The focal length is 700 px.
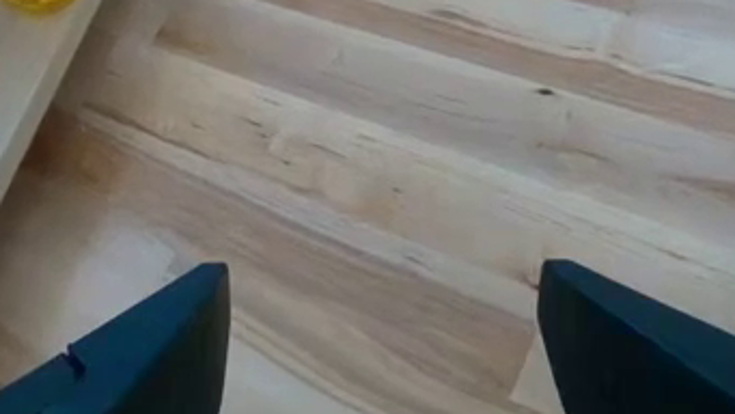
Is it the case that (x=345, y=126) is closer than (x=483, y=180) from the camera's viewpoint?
No

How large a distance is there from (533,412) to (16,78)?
11.38 inches

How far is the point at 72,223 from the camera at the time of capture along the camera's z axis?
363 mm

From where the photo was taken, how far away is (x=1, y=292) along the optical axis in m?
0.36

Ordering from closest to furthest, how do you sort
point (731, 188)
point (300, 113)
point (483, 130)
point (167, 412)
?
point (167, 412)
point (731, 188)
point (483, 130)
point (300, 113)

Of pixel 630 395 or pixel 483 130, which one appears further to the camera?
pixel 483 130

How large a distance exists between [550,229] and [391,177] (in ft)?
0.25

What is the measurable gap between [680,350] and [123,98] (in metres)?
0.35

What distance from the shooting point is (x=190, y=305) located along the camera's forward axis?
0.283 ft

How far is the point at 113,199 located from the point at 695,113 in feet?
0.93

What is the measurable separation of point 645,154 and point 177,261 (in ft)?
0.73

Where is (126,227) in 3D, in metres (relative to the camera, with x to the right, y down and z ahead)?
(-0.125, 0.011, 0.355)

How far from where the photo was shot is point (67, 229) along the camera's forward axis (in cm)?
36.2

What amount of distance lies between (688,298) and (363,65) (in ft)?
0.59

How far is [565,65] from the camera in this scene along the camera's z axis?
325 mm

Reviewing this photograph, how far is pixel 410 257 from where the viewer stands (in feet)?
1.04

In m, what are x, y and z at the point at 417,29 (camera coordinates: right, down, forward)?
(0.024, -0.089, 0.347)

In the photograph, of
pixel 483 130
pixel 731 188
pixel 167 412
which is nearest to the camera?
pixel 167 412

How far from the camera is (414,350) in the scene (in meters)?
0.31

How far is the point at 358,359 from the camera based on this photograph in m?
0.31

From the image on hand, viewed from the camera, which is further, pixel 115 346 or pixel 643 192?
pixel 643 192

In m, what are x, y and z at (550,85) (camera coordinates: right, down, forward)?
(0.084, -0.056, 0.324)

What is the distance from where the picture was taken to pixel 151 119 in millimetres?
368
